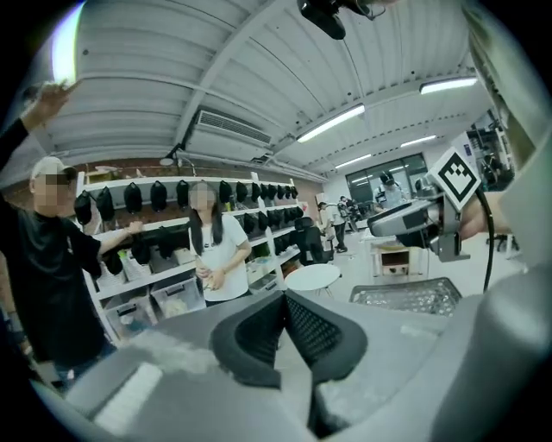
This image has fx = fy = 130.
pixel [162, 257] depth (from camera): 0.88 m
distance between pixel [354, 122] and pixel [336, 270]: 3.03 m
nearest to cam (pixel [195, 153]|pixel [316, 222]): Pixel [195, 153]
